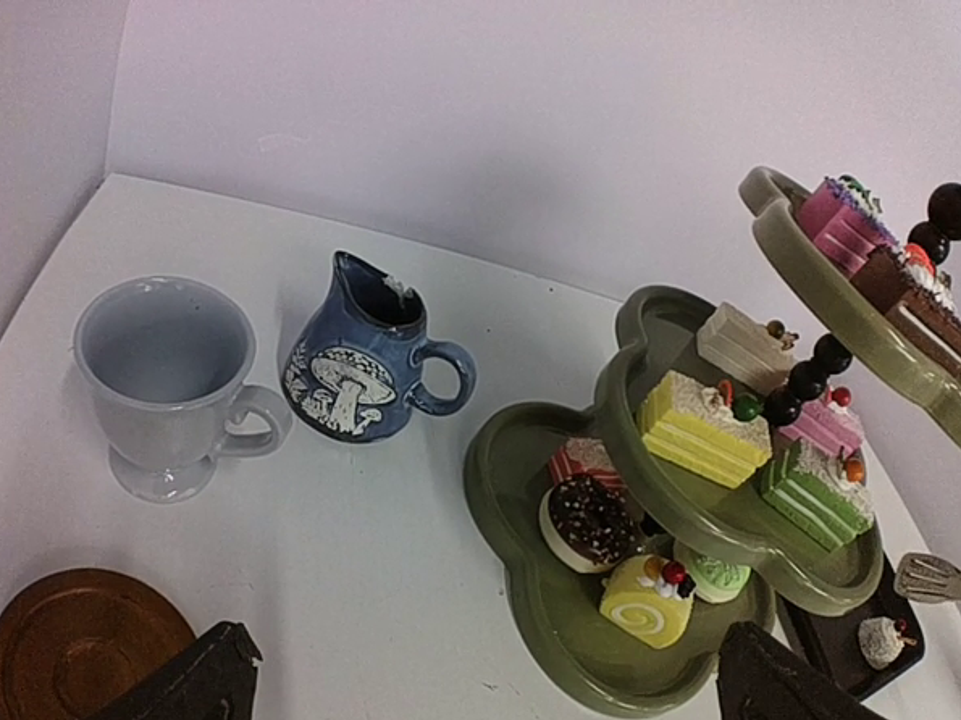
<question>Gripper shoves the mug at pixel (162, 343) sideways, camera view: which way does it go, left or right?</question>
<answer>left</answer>
<question>Suppose two copies of the mug slid sideways at the same speed in opposite directions. Which way, right or left, is the one that exits the photo last going?</question>
<answer>right</answer>
